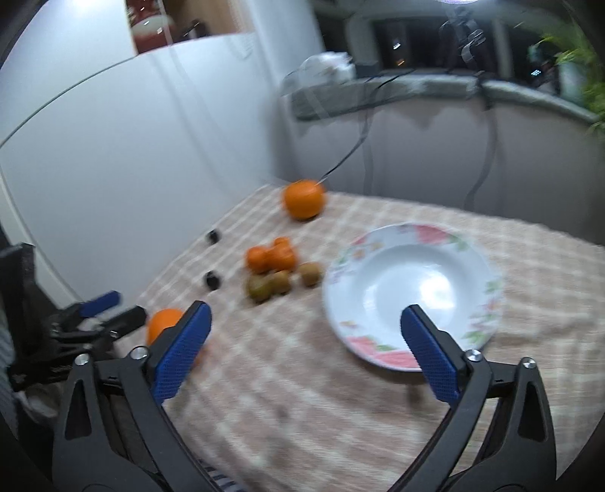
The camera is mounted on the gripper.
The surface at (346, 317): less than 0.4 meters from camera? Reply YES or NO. YES
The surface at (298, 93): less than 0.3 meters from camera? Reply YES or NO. NO
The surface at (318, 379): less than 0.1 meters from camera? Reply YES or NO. NO
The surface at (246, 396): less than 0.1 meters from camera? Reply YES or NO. NO
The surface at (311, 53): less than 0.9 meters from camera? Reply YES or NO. YES
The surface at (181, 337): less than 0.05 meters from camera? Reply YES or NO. NO
